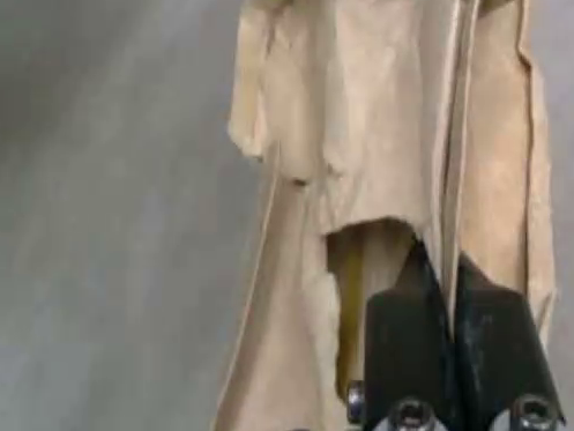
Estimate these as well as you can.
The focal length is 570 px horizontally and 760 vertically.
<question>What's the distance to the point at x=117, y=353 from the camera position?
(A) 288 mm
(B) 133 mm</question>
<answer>A</answer>
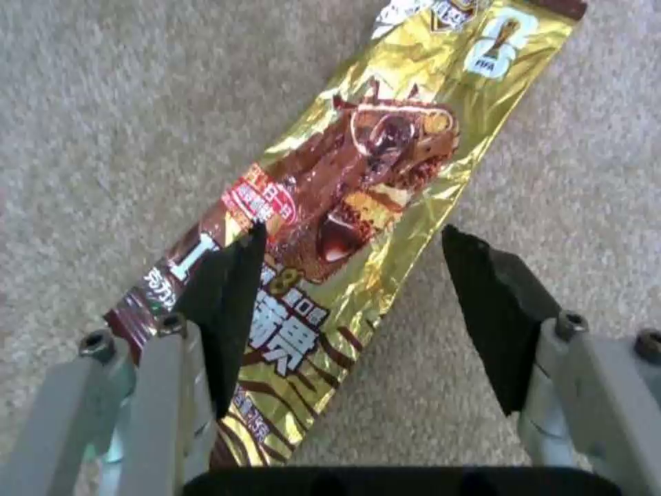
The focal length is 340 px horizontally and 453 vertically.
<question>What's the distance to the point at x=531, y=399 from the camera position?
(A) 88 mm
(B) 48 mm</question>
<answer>A</answer>
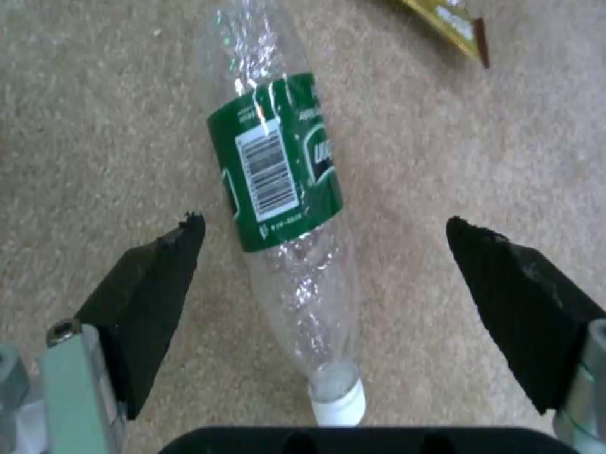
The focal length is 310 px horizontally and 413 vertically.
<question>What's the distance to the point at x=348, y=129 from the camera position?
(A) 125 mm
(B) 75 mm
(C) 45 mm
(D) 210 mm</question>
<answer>D</answer>
